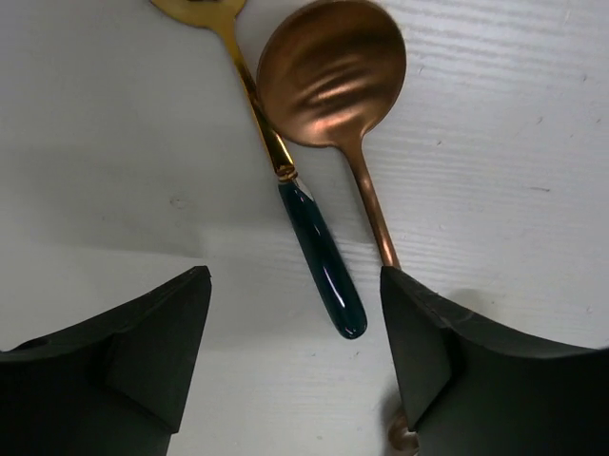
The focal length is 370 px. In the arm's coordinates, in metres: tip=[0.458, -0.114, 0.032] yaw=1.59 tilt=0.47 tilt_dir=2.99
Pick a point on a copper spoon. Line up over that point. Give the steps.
Copper spoon: at (333, 64)
Spot straight below the gripper: (291, 259)
Offset right in the picture ≈ 0.012 m
Offset up in the picture ≈ 0.077 m
Picture right, in the arm's axes = (cos(yaw), sin(yaw)) = (cos(1.59), sin(1.59)) = (-0.019, 1.000)
Picture up, in the arm's axes = (-sin(yaw), cos(yaw)) = (-1.000, -0.019)
Move = offset right × picture right + offset up × picture up = 0.012 × (-0.019, 1.000) + 0.077 × (-1.000, -0.019) = (-0.077, 0.011) m
Target = tip + move = (0.458, -0.114) + (-0.077, 0.011) = (0.381, -0.103) m
Length of the move = √((-0.077)² + 0.011²) = 0.078 m
Lined up before moving (within 0.02 m)? 0.078 ≥ 0.02, so no
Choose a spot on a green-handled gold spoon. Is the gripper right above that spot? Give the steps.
Green-handled gold spoon: at (214, 14)
Spot straight below the gripper: (291, 259)
Offset right in the picture ≈ -0.021 m
Offset up in the picture ≈ 0.091 m
Picture right, in the arm's axes = (cos(yaw), sin(yaw)) = (cos(1.59), sin(1.59)) = (-0.019, 1.000)
Picture up, in the arm's axes = (-sin(yaw), cos(yaw)) = (-1.000, -0.019)
Move = offset right × picture right + offset up × picture up = -0.021 × (-0.019, 1.000) + 0.091 × (-1.000, -0.019) = (-0.091, -0.023) m
Target = tip + move = (0.458, -0.114) + (-0.091, -0.023) = (0.367, -0.137) m
Length of the move = √((-0.091)² + (-0.023)²) = 0.094 m
Lined up (within 0.02 m)? 0.094 ≥ 0.02, so no
